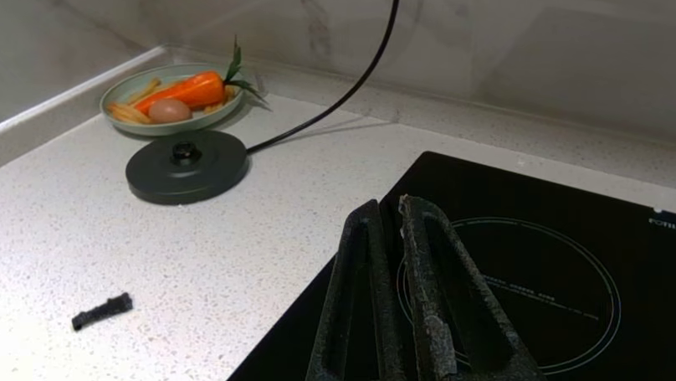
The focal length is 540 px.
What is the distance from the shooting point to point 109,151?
70.4cm

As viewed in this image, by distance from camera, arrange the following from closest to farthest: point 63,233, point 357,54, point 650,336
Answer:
1. point 650,336
2. point 63,233
3. point 357,54

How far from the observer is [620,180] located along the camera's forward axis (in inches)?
22.98

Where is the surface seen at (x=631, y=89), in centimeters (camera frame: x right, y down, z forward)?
(30.6, -10.5, 56.3)

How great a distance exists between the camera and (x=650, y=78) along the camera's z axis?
548 millimetres

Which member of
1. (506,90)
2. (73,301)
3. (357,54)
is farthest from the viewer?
(357,54)

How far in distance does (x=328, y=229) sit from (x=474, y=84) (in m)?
0.264

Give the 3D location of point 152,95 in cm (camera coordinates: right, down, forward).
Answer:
(-25.1, -12.6, 75.2)

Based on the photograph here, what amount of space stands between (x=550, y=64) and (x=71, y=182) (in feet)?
1.851

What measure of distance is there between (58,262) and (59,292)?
4.6cm

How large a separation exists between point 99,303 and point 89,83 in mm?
408

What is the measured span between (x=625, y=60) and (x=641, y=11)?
0.049 meters

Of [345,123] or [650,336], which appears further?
[345,123]

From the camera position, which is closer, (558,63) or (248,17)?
(558,63)

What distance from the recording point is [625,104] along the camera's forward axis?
22.58 inches

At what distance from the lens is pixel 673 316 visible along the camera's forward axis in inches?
16.90

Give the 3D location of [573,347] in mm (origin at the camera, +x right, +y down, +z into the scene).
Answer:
(184, 123, 409)

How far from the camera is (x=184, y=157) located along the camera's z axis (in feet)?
2.110

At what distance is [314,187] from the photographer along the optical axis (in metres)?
0.611

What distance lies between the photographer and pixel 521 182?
591mm

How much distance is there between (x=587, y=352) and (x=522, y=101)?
325 mm

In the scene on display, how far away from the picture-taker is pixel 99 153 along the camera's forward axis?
0.698 meters

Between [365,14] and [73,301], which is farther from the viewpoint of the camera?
[365,14]
